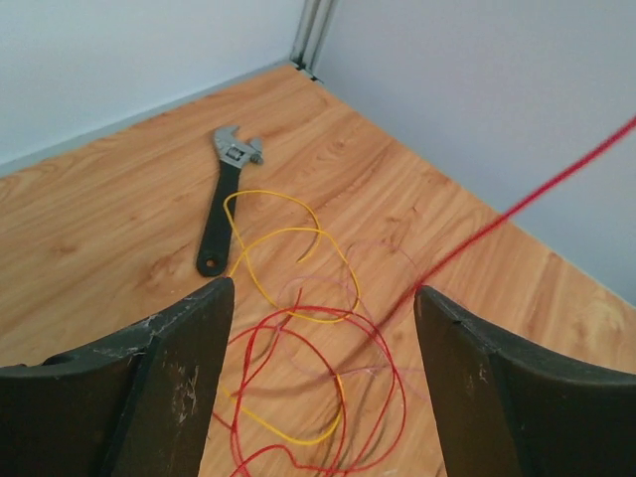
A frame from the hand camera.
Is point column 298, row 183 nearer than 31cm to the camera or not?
no
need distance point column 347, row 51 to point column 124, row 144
around 37.1cm
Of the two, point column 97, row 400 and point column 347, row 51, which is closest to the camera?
point column 97, row 400
